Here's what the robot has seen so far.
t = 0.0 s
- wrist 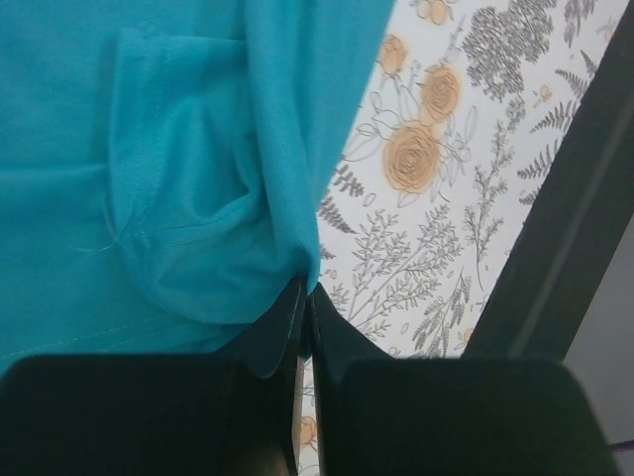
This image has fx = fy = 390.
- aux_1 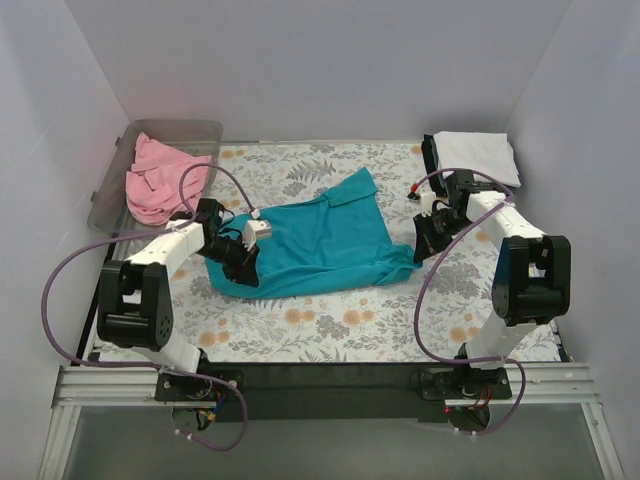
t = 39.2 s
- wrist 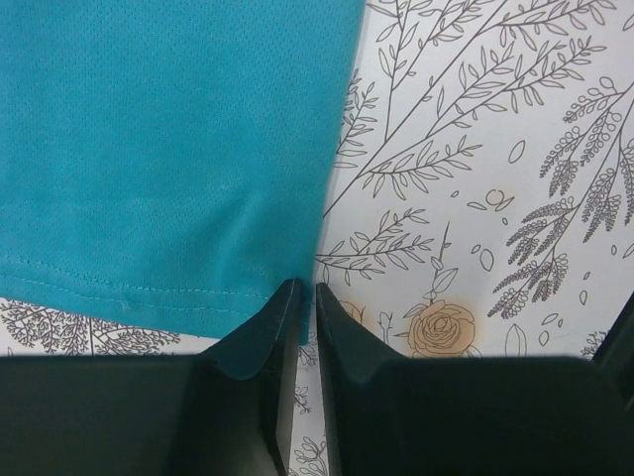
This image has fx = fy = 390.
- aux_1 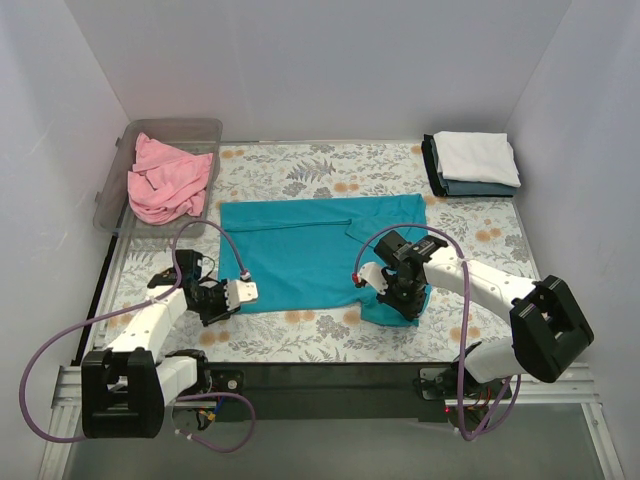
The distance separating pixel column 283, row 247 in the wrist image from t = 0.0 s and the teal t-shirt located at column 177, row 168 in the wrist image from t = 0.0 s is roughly 58 mm.
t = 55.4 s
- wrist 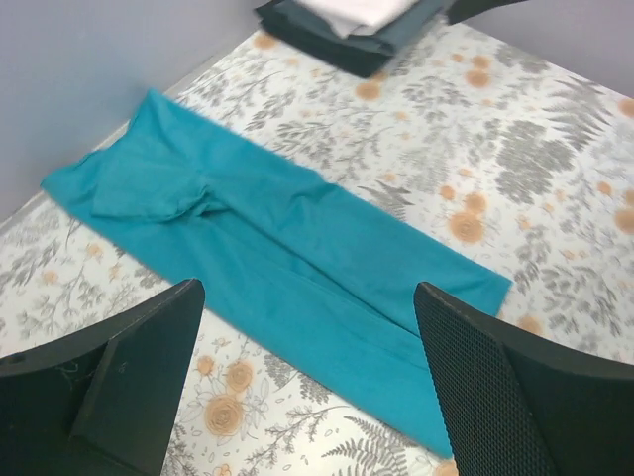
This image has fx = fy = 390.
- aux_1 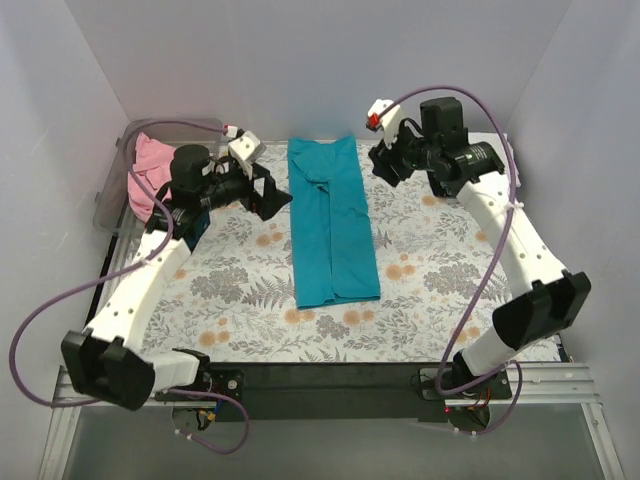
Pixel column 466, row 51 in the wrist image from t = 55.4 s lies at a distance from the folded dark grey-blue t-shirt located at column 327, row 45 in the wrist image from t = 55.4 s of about 238 mm.
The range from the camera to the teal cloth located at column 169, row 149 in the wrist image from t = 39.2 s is 136 mm.
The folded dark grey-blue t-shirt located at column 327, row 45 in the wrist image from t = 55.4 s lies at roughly 623 mm from the camera.
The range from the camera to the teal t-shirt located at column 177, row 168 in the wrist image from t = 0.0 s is 168 mm.
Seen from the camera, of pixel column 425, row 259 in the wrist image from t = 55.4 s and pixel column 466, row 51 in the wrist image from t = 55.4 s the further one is pixel column 466, row 51 in the wrist image from t = 55.4 s.
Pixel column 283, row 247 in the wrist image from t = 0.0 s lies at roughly 160 mm from the camera.
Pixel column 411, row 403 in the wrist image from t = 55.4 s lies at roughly 401 mm from the camera.
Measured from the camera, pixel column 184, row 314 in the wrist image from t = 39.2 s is 157 mm away.
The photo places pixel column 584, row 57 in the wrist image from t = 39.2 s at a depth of 119 mm.
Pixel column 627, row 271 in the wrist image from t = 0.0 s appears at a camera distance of 352 mm.
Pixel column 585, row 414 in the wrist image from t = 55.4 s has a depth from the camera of 56 mm.
